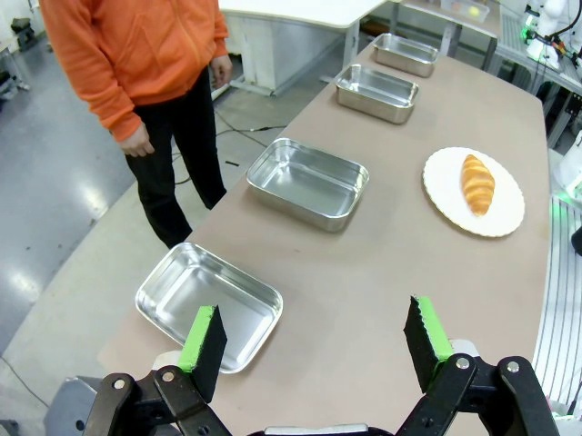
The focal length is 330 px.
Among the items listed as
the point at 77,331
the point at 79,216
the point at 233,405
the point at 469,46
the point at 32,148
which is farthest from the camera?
the point at 469,46

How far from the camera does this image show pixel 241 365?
396mm

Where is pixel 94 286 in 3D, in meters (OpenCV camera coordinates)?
(-0.992, 0.322, 1.440)

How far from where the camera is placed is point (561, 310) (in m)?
0.570

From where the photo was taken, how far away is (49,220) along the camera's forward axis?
1.654 meters

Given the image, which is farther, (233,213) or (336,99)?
(336,99)

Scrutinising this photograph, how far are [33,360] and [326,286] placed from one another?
1645mm

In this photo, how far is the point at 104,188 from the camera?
1.778 meters

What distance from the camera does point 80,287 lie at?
4.705 feet

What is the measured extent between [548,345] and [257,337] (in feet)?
2.066

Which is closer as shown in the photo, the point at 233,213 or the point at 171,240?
the point at 233,213

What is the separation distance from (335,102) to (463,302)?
53.0 cm

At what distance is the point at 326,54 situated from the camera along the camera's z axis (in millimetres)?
2525

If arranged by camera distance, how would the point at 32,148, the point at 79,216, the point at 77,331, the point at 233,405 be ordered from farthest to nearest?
the point at 32,148 → the point at 79,216 → the point at 77,331 → the point at 233,405

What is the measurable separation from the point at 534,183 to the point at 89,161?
2.346 meters

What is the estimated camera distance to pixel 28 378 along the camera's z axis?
3.722 ft

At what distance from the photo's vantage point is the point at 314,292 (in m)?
0.475

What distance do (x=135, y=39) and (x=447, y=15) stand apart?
57.56 inches

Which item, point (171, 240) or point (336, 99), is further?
point (171, 240)

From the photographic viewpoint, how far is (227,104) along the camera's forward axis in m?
2.173

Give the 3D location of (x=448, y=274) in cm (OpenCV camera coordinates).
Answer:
(25.3, 8.3, 48.3)

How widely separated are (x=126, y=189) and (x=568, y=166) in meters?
2.076

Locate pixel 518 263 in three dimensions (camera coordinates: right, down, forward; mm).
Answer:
(406, 73, 487)
